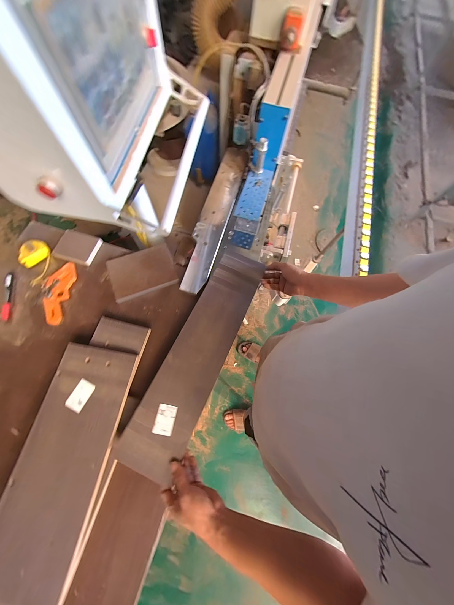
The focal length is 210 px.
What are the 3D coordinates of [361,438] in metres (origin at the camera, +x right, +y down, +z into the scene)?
(0.132, 0.134, 0.205)

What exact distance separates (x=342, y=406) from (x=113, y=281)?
24.67 inches

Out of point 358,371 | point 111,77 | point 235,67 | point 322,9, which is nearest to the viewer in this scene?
point 358,371

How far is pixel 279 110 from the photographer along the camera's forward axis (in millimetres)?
549

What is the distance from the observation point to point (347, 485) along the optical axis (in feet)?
0.66

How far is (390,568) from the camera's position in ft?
0.51

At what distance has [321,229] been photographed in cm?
178.6

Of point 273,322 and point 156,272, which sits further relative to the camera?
point 273,322

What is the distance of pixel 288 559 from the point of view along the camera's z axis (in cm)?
32.3

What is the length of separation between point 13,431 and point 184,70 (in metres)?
1.55

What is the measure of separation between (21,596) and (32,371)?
16.42 inches

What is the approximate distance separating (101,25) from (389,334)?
55.5cm

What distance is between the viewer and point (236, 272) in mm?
630

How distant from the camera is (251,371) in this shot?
54.42 inches

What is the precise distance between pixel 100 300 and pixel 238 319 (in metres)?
0.42

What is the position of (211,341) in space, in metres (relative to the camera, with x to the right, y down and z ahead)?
(-0.041, 0.102, 0.542)

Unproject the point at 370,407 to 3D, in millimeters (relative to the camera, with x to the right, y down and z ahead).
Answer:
(143, 105, 208)

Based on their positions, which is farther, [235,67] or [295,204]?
[295,204]

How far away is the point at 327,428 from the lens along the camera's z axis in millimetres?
245

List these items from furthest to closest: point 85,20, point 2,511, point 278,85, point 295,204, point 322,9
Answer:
point 295,204, point 322,9, point 278,85, point 2,511, point 85,20

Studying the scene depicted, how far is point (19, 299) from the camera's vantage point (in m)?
0.61

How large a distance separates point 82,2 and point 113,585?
3.152 feet

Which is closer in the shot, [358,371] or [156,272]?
[358,371]
